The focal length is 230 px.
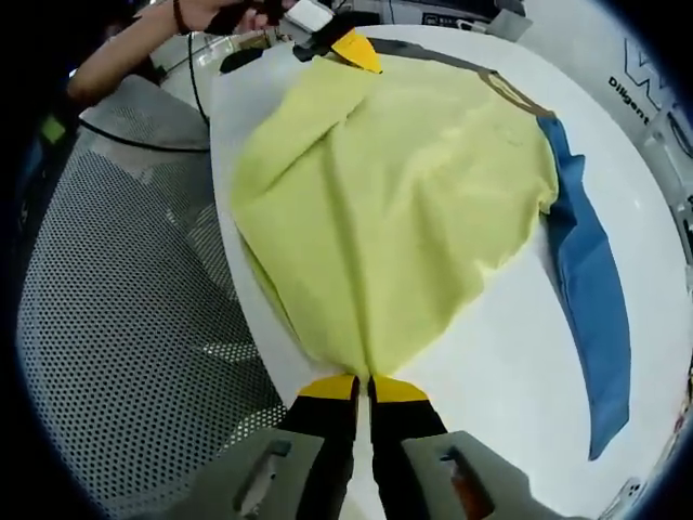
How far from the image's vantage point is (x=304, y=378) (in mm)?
120

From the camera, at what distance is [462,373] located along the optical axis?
11.8 centimetres

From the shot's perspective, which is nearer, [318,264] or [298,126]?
[318,264]

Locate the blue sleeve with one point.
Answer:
(590, 293)

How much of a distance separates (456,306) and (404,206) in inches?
2.89

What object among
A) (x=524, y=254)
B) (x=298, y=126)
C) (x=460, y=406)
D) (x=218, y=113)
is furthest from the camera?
(x=218, y=113)

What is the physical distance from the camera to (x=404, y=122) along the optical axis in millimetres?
175

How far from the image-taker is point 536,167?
15.5cm

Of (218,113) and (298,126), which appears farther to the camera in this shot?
(218,113)

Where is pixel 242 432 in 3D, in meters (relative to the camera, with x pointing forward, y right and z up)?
(0.102, -0.073, -0.100)

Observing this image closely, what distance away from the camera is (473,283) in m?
0.130

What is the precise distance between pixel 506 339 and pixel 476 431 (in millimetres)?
63

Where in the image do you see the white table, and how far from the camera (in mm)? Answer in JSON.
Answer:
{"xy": [499, 358], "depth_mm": 118}

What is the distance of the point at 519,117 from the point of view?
182 millimetres

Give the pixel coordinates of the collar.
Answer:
[519, 92]

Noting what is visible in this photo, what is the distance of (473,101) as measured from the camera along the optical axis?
0.616ft

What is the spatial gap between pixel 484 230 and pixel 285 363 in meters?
0.156

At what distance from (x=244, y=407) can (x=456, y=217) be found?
0.619ft

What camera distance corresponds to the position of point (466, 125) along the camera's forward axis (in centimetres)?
17.3

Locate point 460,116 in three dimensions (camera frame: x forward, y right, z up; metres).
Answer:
(0.178, 0.103, 0.158)
